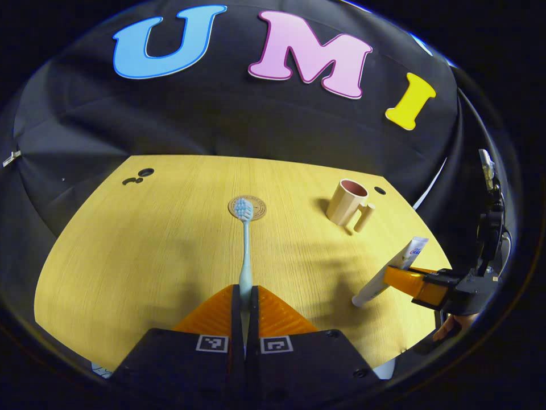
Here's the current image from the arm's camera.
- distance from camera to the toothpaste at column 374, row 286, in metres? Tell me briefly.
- From the lens, the toothpaste at column 374, row 286 is about 0.211 metres away.
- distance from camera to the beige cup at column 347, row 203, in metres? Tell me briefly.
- From the lens, the beige cup at column 347, row 203 is about 0.390 metres away.
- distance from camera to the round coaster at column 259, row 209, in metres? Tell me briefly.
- From the lens, the round coaster at column 259, row 209 is about 0.423 metres away.
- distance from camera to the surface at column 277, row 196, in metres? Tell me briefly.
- From the lens, the surface at column 277, row 196 is about 0.473 metres away.
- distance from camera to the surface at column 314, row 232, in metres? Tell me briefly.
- From the lens, the surface at column 314, row 232 is about 0.386 metres away.
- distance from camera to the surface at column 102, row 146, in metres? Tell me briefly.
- From the lens, the surface at column 102, row 146 is about 0.396 metres away.
